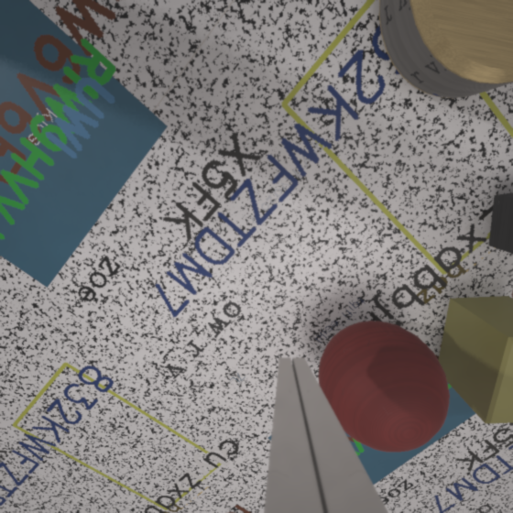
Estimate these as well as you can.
Query: Work out how much the end effector should move sideways and vertically to point at the ball near (x=384, y=386).
A. 47 mm to the left / 28 mm down
B. 47 mm to the right / 28 mm up
C. 47 mm to the right / 28 mm down
D. 47 mm to the left / 28 mm up
Result: C
Query: Give the two-axis move, ignoring depth, that centers the gripper on the surface at (x=366, y=190).
A. 50 mm to the left / 58 mm down
B. 50 mm to the right / 58 mm up
C. 50 mm to the left / 58 mm up
D. 50 mm to the right / 58 mm down
Result: B
Query: In the direction the gripper is pointing, how far off is the block near (x=481, y=354)?
A. 271 mm
B. 92 mm
C. 158 mm
D. 54 mm
Result: D
